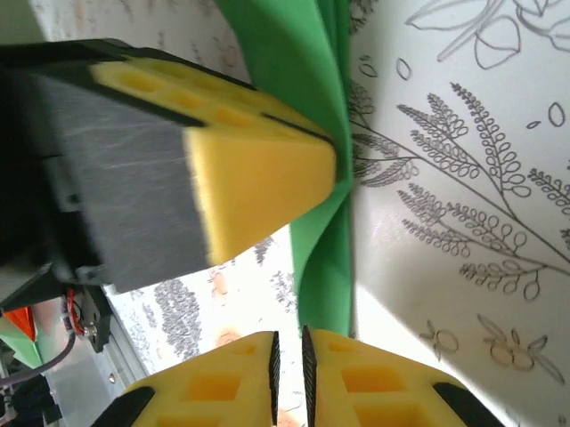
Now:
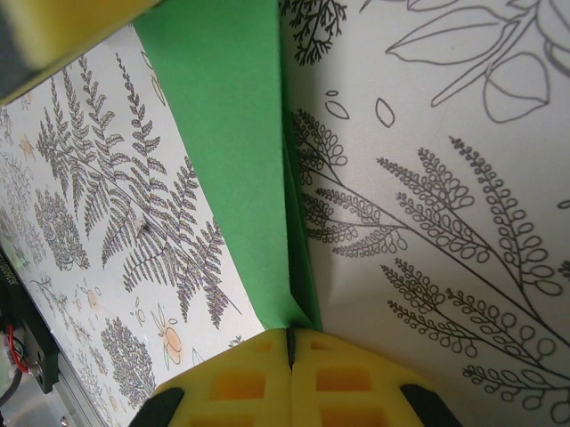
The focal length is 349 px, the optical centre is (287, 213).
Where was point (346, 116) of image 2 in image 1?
[375, 75]
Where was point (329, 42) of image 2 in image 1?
[363, 19]
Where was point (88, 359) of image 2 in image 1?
[140, 316]
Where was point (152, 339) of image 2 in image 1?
[202, 286]
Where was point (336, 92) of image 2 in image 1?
[367, 57]
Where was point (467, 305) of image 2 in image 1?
[462, 214]
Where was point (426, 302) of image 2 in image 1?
[431, 216]
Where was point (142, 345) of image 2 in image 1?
[192, 293]
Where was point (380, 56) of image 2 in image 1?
[401, 26]
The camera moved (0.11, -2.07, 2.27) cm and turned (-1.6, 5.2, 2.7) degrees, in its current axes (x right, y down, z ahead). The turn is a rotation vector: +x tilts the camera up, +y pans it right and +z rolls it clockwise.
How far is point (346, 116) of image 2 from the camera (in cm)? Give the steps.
Same point in image 1: (375, 75)
Lens distortion: small
With the camera's turn undone = (375, 75) rotated by (1.6, -5.2, -2.7) degrees = (336, 63)
Disparity in y = 63 - 116 = -53 px
Pixels from centre = 63 - 213 = -150 px
Depth = (focal length * move down - pixels from centre * move ahead) / disparity = (349 * (-2.07) - (-150) * 2.27) / (-53) = (-722.43 - (-340.5)) / (-53) = -381.93 / (-53) = 7.2 cm
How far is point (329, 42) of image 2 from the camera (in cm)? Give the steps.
Same point in image 1: (363, 19)
Lens distortion: small
With the camera's turn undone = (363, 19) rotated by (1.6, -5.2, -2.7) degrees = (322, 6)
Disparity in y = 6 - 42 = -36 px
Pixels from centre = 6 - 213 = -207 px
Depth = (focal length * move down - pixels from centre * move ahead) / disparity = (349 * (-2.07) - (-207) * 2.27) / (-36) = (-722.43 - (-469.89)) / (-36) = -252.54 / (-36) = 7.0 cm
